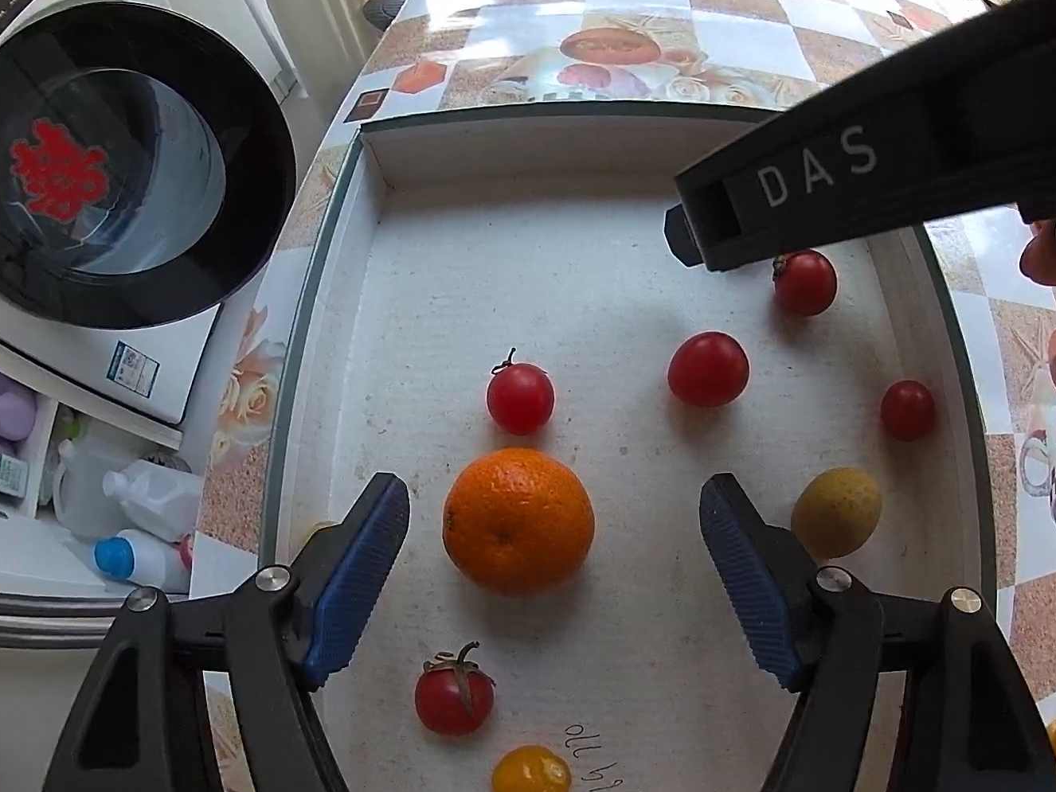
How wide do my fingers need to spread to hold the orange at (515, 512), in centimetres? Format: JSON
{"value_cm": 3.7}
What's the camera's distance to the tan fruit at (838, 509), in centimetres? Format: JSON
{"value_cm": 11.0}
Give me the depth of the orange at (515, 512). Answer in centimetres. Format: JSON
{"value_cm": 10.8}
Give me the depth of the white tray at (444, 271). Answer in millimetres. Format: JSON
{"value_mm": 174}
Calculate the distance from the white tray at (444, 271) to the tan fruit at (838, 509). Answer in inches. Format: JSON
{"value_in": 5.9}
